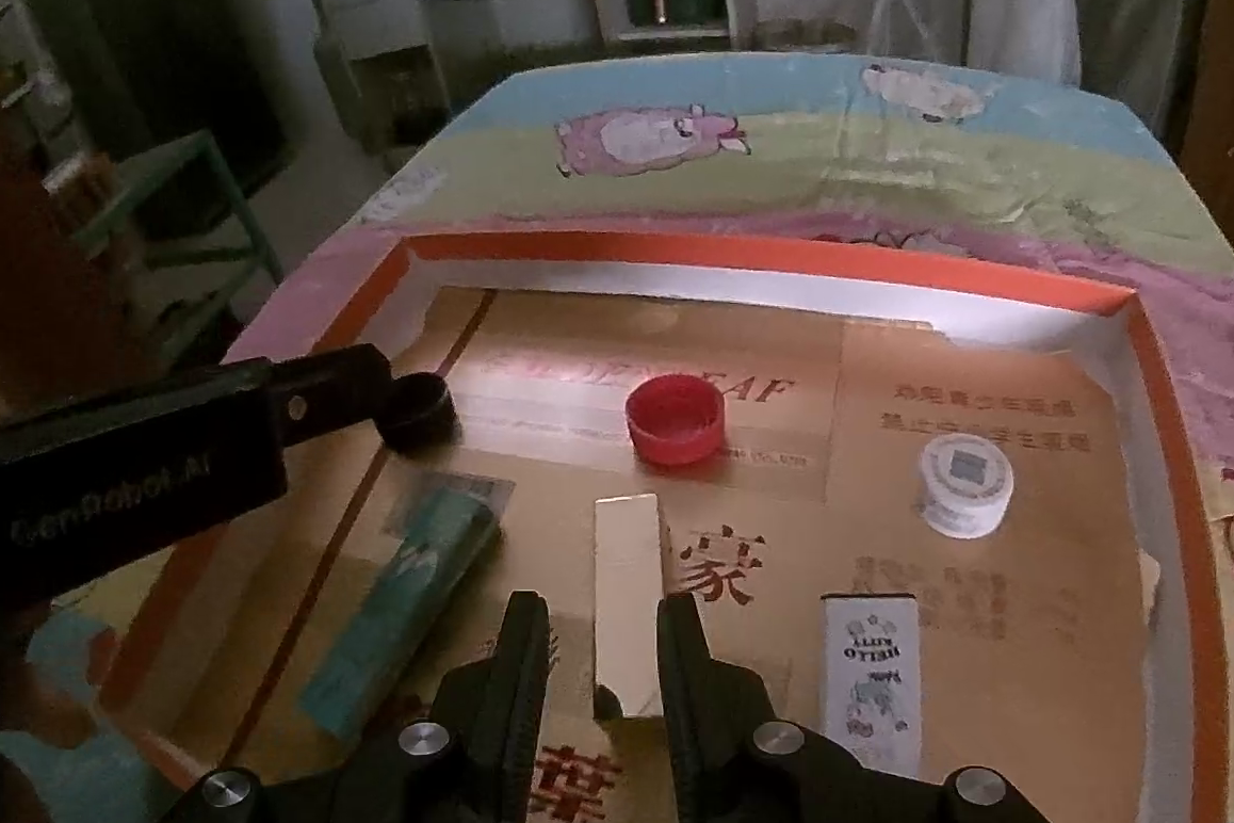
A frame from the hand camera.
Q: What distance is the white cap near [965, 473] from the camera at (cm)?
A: 16.2
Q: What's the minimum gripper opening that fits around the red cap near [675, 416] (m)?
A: 0.029
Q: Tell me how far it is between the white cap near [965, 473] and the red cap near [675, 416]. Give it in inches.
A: 3.5
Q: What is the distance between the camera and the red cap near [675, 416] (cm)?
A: 19.9
